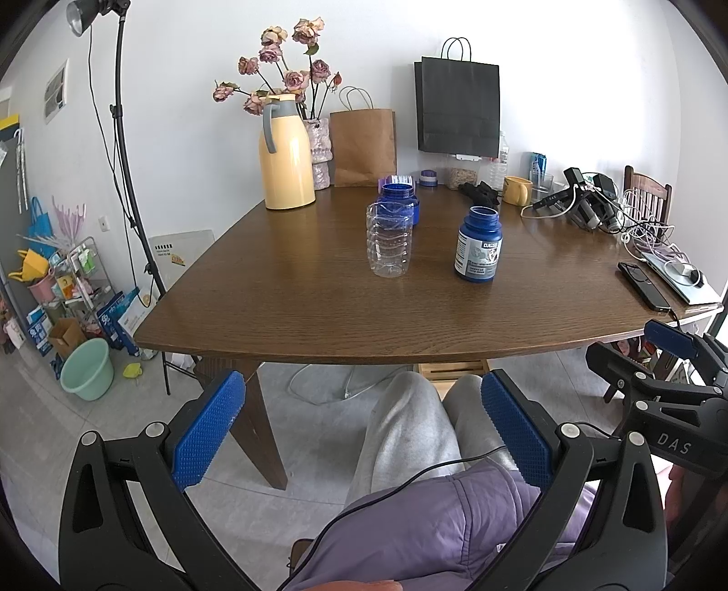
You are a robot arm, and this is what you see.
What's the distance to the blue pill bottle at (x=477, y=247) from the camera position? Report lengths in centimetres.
34.6
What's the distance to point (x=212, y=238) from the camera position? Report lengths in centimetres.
108.9
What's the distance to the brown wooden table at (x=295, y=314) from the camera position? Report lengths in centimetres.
33.1
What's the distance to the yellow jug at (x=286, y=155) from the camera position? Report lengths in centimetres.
61.6
